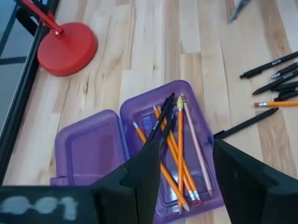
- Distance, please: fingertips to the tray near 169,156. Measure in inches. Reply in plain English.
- The tray near 169,156 lies roughly 9.8 inches from the fingertips.
